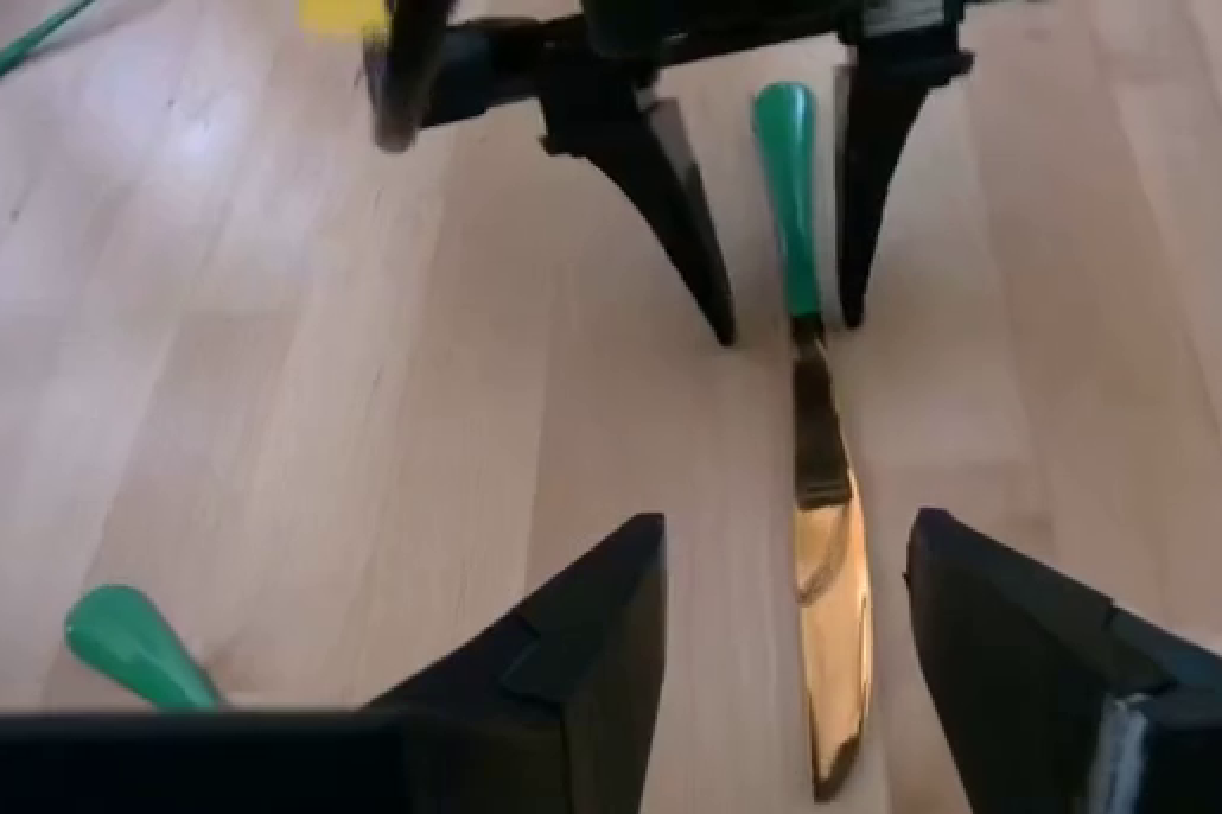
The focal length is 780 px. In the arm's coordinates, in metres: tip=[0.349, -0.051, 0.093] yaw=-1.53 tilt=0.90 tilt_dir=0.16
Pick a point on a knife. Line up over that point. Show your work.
Knife: pixel (824, 518)
Spot straight below the gripper: (813, 692)
Error right in the image ≈ 0.006 m
Error up in the image ≈ 0.043 m
Image right, in the arm's axes = (cos(yaw), sin(yaw)) = (cos(-1.53), sin(-1.53)) = (0.041, -0.999)
Image up, in the arm's axes = (-sin(yaw), cos(yaw)) = (0.999, 0.041)
Move = error right × image right + error up × image up = 0.006 × (0.041, -0.999) + 0.043 × (0.999, 0.041) = (0.043, -0.004) m
Target = tip + move = (0.349, -0.051) + (0.043, -0.004) = (0.392, -0.055) m
Length of the move = √(0.043² + (-0.004)²) = 0.043 m
Lined up to begin with (within 0.02 m)? 0.043 ≥ 0.02, so no
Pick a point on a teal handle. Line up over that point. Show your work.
Teal handle: pixel (781, 105)
Spot straight below the gripper: (813, 692)
Error right in the image ≈ 0.002 m
Error up in the image ≈ 0.188 m
Image right, in the arm's axes = (cos(yaw), sin(yaw)) = (cos(-1.53), sin(-1.53)) = (0.041, -0.999)
Image up, in the arm's axes = (-sin(yaw), cos(yaw)) = (0.999, 0.041)
Move = error right × image right + error up × image up = 0.002 × (0.041, -0.999) + 0.188 × (0.999, 0.041) = (0.188, 0.006) m
Target = tip + move = (0.349, -0.051) + (0.188, 0.006) = (0.537, -0.045) m
Length of the move = √(0.188² + 0.006²) = 0.188 m
Lined up to begin with (within 0.02 m)? 0.188 ≥ 0.02, so no
